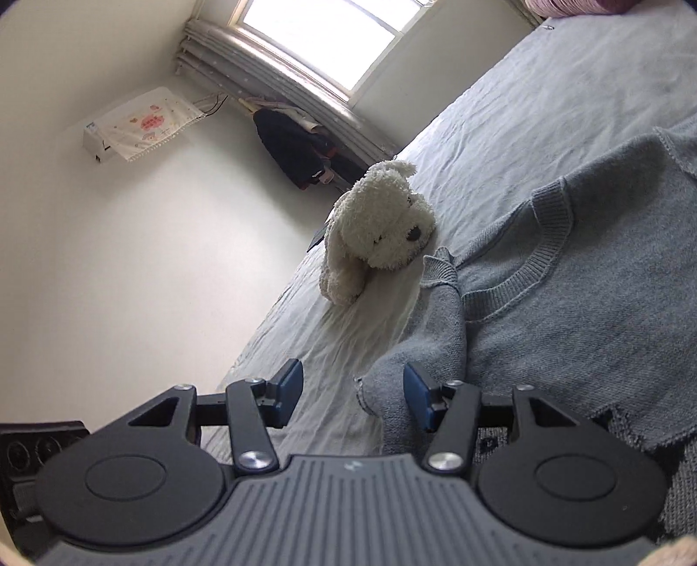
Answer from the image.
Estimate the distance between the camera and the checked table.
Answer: I can't see the checked table here.
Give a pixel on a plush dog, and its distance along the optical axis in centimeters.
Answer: (379, 235), 40.3 cm
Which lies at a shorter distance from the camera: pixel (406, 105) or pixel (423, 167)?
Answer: pixel (423, 167)
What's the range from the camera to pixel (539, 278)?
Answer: 18.0 cm
